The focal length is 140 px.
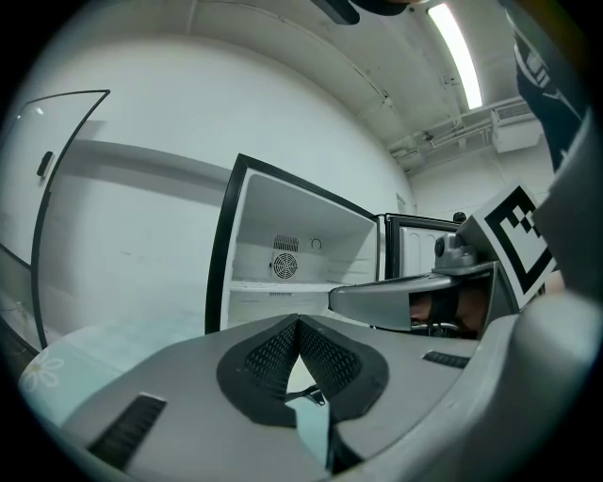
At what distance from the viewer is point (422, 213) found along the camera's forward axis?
2051 mm

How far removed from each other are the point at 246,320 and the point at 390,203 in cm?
187.7

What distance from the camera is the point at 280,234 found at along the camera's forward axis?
45.0 centimetres

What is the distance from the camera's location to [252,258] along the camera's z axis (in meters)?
0.395

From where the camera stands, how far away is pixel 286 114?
0.866m

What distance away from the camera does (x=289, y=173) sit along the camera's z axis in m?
0.247

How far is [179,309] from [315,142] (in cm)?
138.1

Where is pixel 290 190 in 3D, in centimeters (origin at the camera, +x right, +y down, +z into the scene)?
(-2.1, -9.5, 26.0)

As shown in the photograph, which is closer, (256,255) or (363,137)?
(256,255)

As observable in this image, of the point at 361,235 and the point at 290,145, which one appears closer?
the point at 361,235

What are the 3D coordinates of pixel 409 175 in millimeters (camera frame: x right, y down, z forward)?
(2112, -1282, 2257)

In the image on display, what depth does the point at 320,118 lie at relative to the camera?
3.536 ft

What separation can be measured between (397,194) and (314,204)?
206.6cm

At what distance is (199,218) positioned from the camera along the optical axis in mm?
639

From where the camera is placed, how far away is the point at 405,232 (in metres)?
0.342

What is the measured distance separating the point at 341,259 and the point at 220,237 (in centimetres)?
39.0

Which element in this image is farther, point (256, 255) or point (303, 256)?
point (303, 256)

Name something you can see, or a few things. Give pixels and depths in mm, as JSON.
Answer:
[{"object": "fridge", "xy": [283, 265], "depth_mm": 434}]
